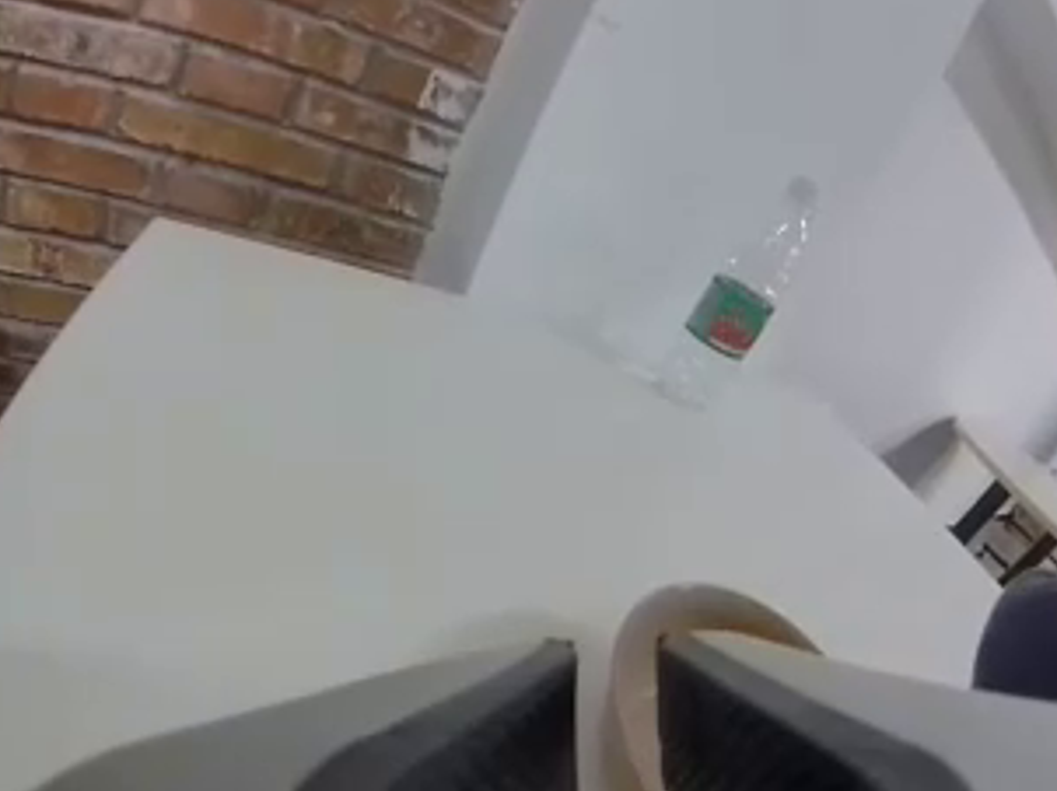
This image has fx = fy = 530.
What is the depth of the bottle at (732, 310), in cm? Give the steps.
True span ≈ 22.1 cm
Endpoints: (682, 399), (807, 181)
Apparent span = √((807 - 682)² + (399 - 181)²) = 251 px
Distance = focal length · true span / apparent span = 530 · 22.1 / 251 = 46.7 cm
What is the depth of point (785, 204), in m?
0.419
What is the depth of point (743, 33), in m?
0.406
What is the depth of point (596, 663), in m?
0.218
